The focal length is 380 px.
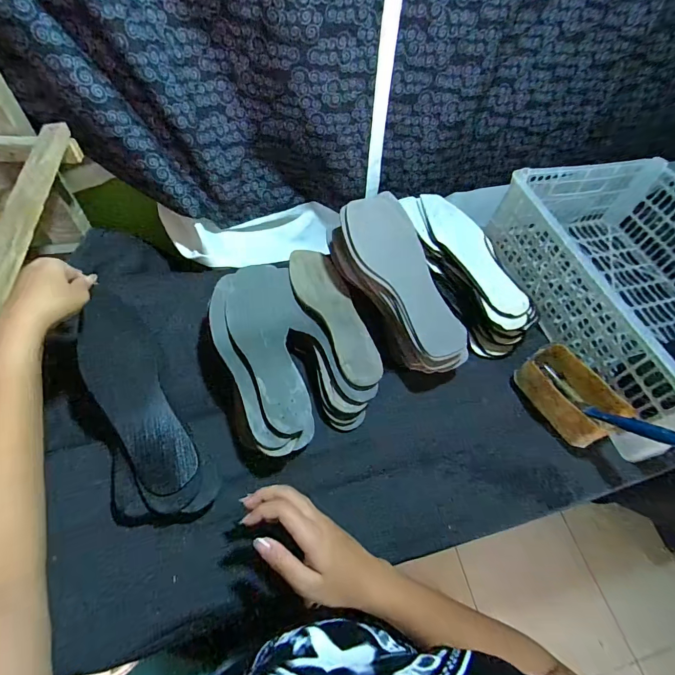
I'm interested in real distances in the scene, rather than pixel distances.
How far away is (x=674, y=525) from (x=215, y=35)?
4.989 ft

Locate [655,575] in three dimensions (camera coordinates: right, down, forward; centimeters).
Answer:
(96.7, 71.7, 120.7)

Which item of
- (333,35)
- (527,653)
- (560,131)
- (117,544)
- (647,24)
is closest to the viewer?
(527,653)

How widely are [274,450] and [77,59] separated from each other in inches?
21.16

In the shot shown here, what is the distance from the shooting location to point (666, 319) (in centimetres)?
66.7

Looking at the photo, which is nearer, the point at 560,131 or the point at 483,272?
the point at 483,272

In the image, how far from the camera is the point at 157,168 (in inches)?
21.79

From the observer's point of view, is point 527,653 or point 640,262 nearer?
point 527,653

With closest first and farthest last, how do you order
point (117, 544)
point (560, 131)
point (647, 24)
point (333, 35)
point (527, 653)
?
1. point (527, 653)
2. point (117, 544)
3. point (333, 35)
4. point (647, 24)
5. point (560, 131)

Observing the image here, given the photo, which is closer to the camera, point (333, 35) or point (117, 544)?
point (117, 544)

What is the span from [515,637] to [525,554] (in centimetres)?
101.8

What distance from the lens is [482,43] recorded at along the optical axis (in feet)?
1.886

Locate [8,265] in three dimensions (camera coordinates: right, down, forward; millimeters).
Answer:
(-333, -74, 382)

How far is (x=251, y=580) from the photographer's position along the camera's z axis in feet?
1.391

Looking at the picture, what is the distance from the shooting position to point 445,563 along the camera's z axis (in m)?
1.215

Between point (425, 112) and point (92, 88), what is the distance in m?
0.509

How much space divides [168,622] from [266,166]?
2.263 ft

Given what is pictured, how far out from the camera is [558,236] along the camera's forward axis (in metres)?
0.545

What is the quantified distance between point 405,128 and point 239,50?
0.302m

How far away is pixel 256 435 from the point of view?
0.429 metres

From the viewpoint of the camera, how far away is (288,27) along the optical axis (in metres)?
0.488

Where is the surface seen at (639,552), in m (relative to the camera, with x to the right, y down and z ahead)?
(0.925, 0.652, 1.213)

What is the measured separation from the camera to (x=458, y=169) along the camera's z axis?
0.793 metres
